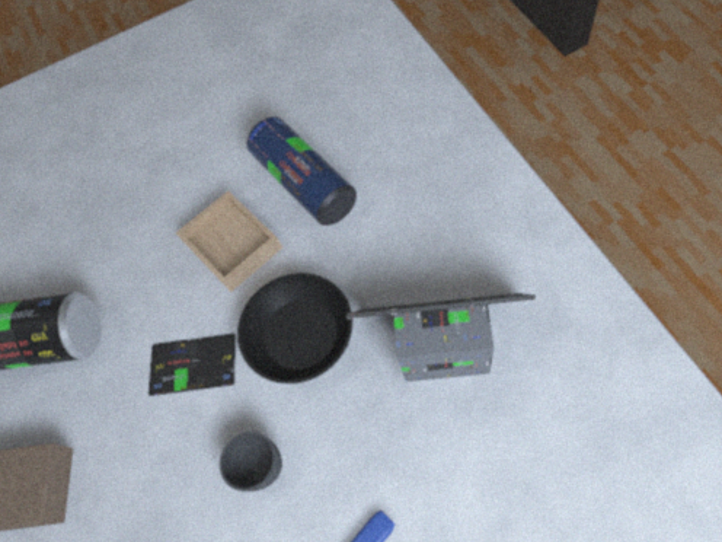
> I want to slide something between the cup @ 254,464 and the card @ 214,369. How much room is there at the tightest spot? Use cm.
6.1 cm.
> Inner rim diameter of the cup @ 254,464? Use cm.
4.5 cm.
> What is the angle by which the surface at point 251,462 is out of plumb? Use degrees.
90 deg.
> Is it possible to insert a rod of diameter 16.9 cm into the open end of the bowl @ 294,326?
No.
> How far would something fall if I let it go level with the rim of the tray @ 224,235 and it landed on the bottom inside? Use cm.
1.7 cm.
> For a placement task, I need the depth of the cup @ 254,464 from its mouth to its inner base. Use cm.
3.3 cm.
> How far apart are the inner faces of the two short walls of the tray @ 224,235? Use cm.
7.5 cm.
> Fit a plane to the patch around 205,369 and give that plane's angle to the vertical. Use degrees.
90 deg.
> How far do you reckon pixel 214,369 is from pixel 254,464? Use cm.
10.3 cm.
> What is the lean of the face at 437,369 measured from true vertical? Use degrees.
0 deg.
